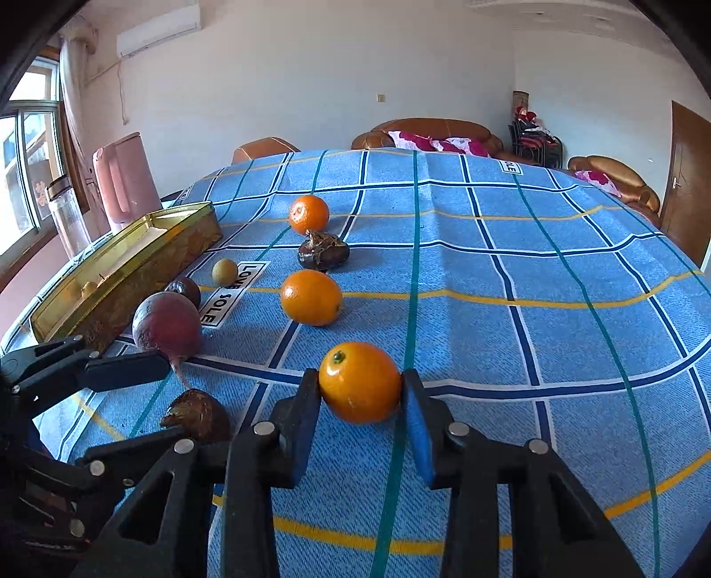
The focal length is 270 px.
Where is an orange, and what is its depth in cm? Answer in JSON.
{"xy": [360, 383], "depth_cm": 9.8}
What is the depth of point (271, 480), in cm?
6.3
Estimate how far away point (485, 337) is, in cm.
15.8
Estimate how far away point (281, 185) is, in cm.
40.5
